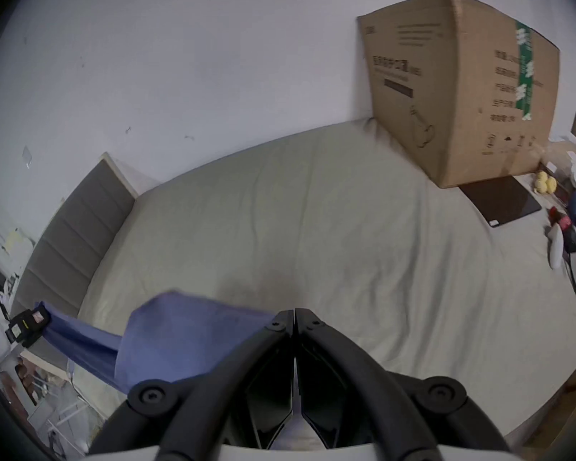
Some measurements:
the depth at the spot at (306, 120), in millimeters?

I'd estimate 882 millimeters.

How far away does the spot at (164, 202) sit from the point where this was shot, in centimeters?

That's 87.9 centimeters.

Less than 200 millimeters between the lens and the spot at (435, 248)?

No.

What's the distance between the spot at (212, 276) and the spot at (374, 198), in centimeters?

Estimated: 45.9 centimeters.

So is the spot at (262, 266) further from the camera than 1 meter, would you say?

No.

